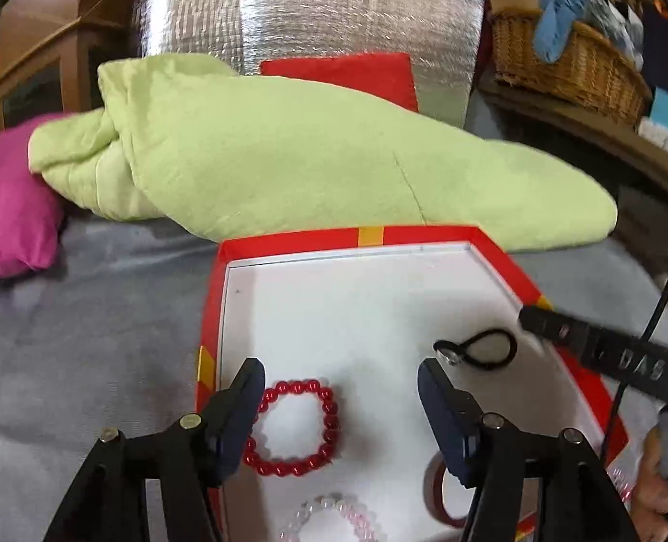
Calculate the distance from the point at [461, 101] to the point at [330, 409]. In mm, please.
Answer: 943
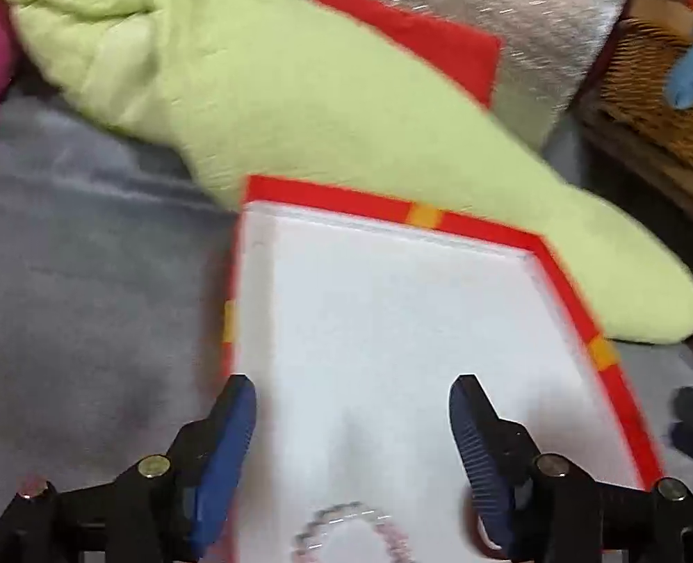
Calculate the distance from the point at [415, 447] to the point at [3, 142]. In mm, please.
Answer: 404
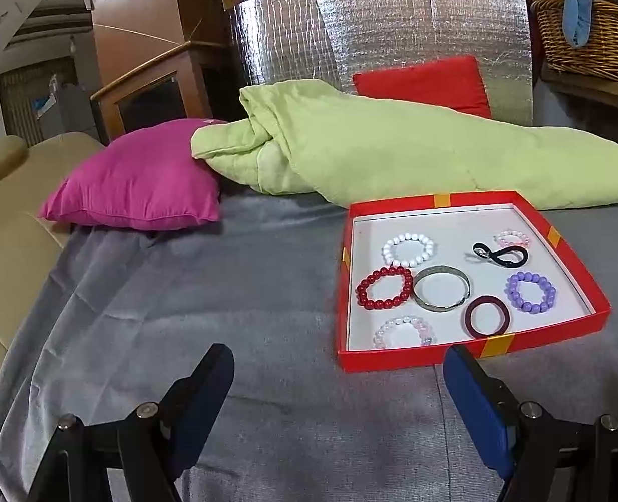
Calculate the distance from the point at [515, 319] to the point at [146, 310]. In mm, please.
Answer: 460
